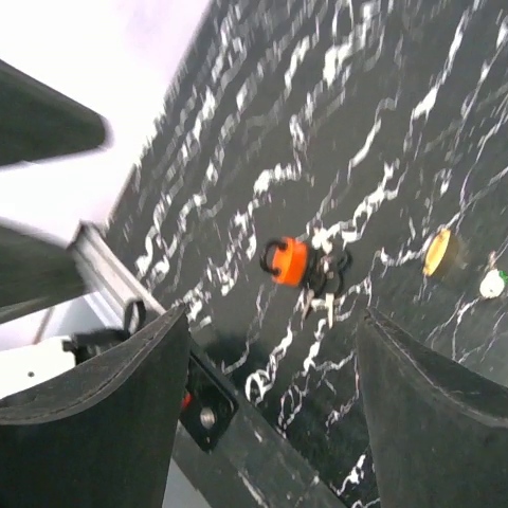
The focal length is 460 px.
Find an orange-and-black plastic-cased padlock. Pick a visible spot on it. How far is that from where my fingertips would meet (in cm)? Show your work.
Where the fingertips would meet: pixel (253, 313), depth ≈ 14.9 cm
Orange-and-black plastic-cased padlock: pixel (288, 267), depth ≈ 43.6 cm
Forward = object depth − fingertip depth = 43.6 − 14.9 = 28.7 cm
Right of the fingertips ≈ 1.8 cm
Down from the fingertips ≈ -1.0 cm
Straight-line distance = √(forward² + right² + down²) = √(28.7² + 1.8² + (-1.0)²) = 28.8 cm
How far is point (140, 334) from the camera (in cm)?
11.8
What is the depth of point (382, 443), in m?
0.113
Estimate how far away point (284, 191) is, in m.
0.506
